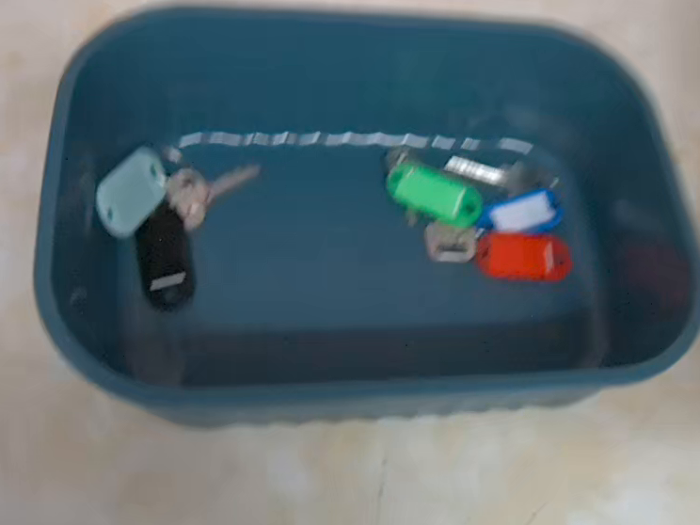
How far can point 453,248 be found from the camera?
1.012ft

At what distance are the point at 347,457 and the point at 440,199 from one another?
5.04 inches

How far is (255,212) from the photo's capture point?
1.016 ft

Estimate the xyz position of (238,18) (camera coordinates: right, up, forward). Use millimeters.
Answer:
(-44, 93, 279)

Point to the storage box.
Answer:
[365, 406]

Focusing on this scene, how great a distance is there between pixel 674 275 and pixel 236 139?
0.209m

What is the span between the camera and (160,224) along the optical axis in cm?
29.6

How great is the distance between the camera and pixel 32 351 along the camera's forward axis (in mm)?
271

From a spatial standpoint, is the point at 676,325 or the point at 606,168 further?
the point at 606,168

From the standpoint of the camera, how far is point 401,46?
29.1 centimetres

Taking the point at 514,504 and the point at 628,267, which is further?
the point at 628,267

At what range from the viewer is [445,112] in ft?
1.043

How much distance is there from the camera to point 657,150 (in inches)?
10.74

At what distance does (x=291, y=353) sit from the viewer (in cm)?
27.8

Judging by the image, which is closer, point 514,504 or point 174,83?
point 514,504

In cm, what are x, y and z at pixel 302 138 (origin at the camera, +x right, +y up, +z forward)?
(-2.2, 5.6, 32.7)

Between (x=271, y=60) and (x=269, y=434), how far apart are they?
153mm

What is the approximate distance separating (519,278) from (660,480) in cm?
10.7
